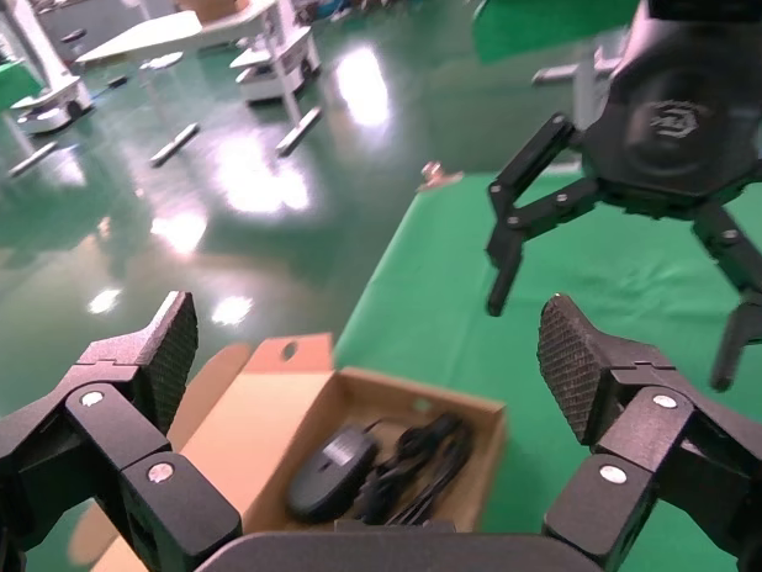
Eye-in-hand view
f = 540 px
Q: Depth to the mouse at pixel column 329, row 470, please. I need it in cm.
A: 50.1 cm from the camera.
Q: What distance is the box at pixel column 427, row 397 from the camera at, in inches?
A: It's roughly 20.2 in from the lens.
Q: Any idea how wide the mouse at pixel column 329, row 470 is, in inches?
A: Around 2.2 in, I'd say.
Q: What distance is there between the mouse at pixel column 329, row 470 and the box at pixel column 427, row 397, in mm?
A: I get 115 mm.
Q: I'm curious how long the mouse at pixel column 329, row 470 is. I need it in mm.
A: That's around 101 mm.
